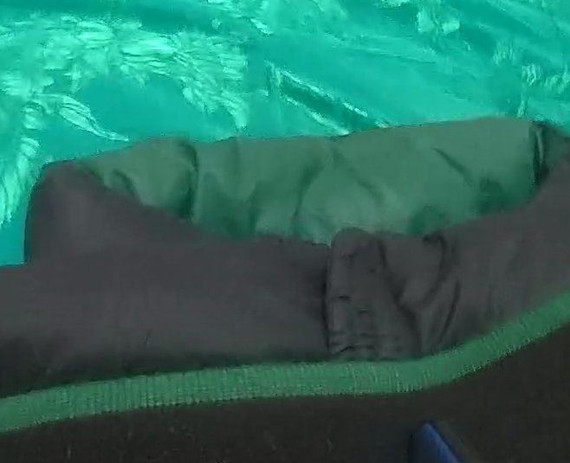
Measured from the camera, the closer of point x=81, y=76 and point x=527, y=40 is point x=81, y=76.
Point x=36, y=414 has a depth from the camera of 10.7 centimeters.
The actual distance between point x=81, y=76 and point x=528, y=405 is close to 22.0 centimeters.
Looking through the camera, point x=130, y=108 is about 22.2 centimeters away.
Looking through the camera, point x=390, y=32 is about 30.2 centimeters away.
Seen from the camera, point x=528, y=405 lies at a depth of 12.2 centimeters.
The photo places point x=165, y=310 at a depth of 12.4 centimeters.
